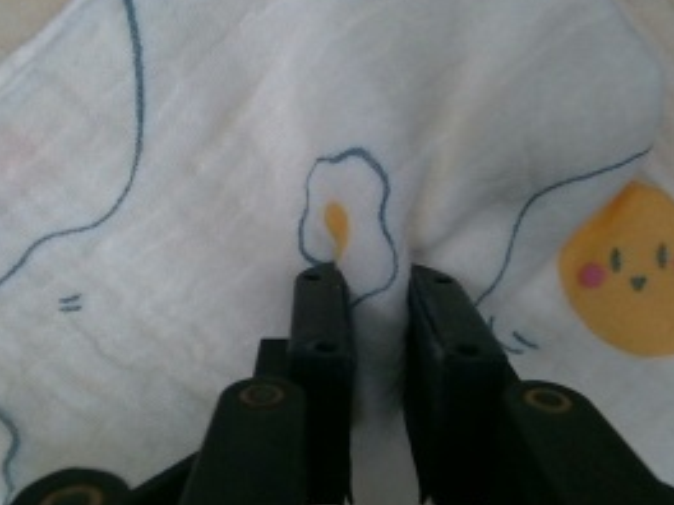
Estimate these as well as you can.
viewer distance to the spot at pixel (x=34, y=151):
8.6 cm
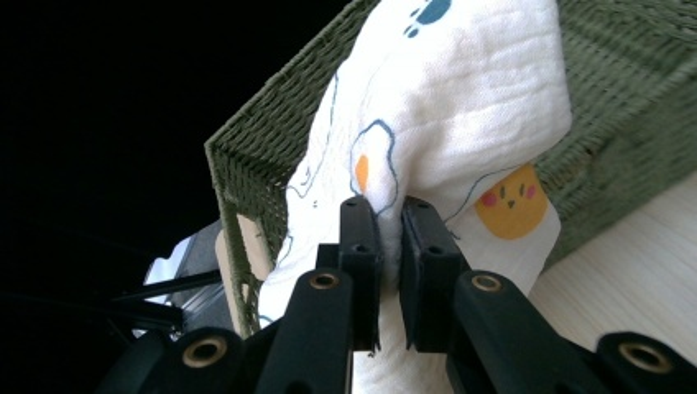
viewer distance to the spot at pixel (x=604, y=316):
23.6 cm
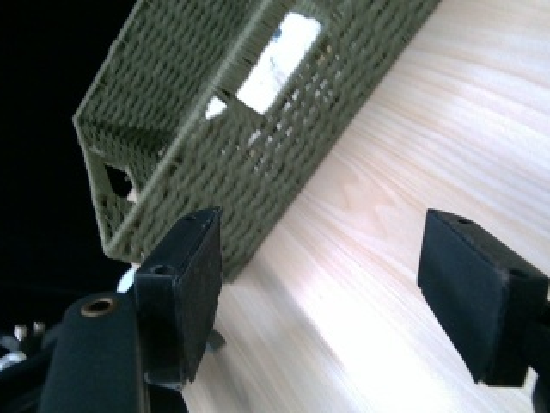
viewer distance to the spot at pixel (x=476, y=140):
23.8 cm
